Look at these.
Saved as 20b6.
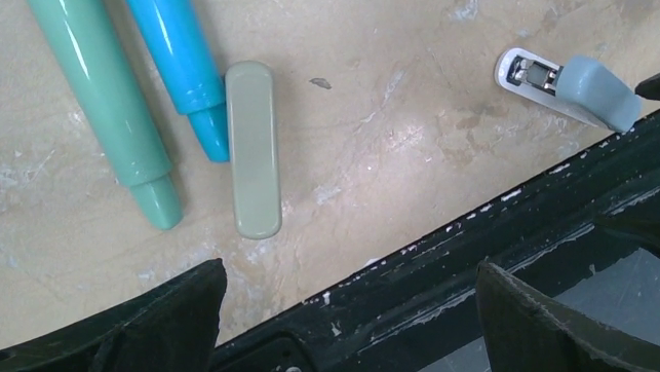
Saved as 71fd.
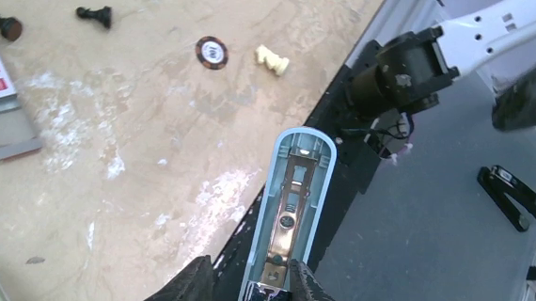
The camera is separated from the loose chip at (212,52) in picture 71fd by forty-seven centimetres.
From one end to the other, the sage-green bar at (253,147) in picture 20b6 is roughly ten centimetres.
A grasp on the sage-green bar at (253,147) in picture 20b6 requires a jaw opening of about three centimetres.
